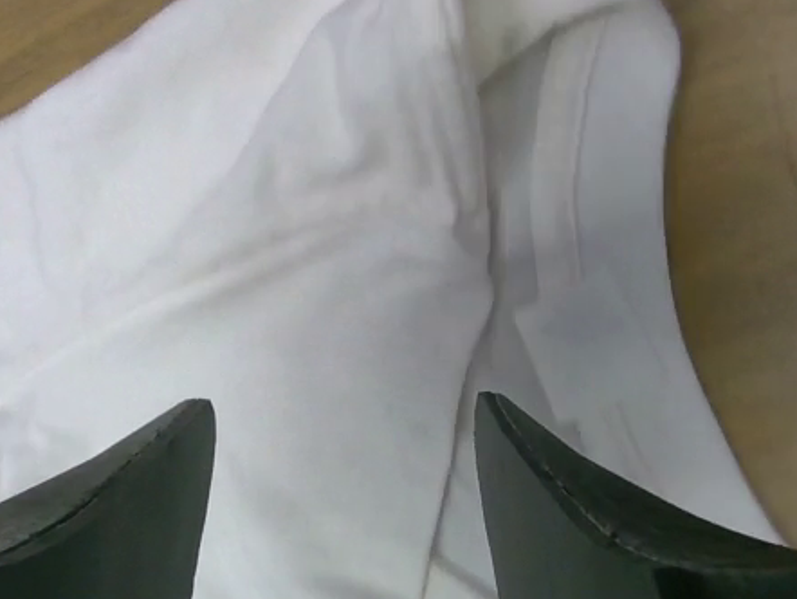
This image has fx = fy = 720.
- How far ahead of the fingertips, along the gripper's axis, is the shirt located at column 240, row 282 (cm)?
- 5.4cm
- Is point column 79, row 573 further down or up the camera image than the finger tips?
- Down
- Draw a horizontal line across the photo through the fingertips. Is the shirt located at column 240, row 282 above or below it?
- Above
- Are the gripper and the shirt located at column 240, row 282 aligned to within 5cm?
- Yes
